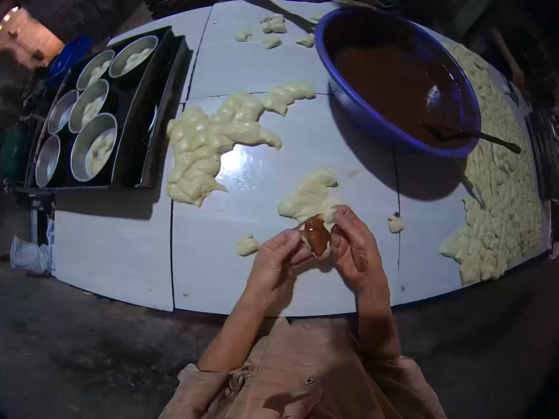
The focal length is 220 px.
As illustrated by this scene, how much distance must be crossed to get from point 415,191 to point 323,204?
9.04 inches

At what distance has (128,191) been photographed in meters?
0.368

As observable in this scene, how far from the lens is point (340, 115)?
0.430 metres

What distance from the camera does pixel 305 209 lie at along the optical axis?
408 millimetres

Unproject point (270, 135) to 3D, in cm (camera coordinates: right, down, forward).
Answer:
(-1.7, -15.1, 42.0)

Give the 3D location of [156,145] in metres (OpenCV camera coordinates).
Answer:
(-0.269, -0.144, 0.403)

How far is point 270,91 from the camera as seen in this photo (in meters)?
0.442

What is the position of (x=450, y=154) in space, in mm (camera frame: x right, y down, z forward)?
(317, -99, 291)

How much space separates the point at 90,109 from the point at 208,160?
1.288 ft

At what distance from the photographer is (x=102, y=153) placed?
33.5 centimetres

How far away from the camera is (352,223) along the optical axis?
12.30 inches

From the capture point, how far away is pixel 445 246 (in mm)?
415

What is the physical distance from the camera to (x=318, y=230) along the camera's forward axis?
315 mm

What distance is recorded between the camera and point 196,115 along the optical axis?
0.434 metres
